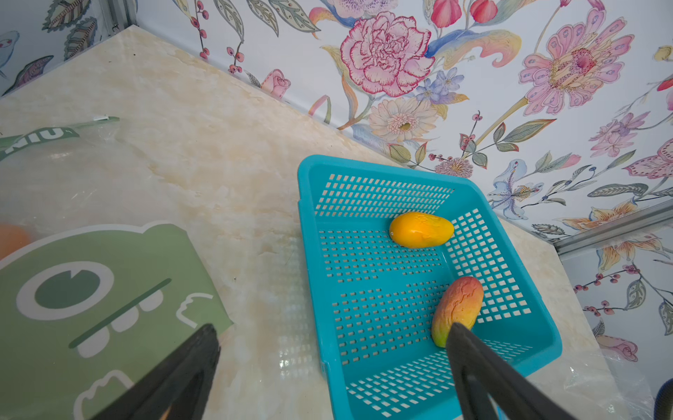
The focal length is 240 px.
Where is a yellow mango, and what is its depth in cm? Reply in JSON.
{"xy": [417, 229], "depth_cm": 37.3}
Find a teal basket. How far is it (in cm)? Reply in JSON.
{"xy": [379, 285], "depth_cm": 35.5}
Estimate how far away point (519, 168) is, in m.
0.545
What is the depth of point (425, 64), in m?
0.408
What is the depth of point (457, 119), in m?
0.475
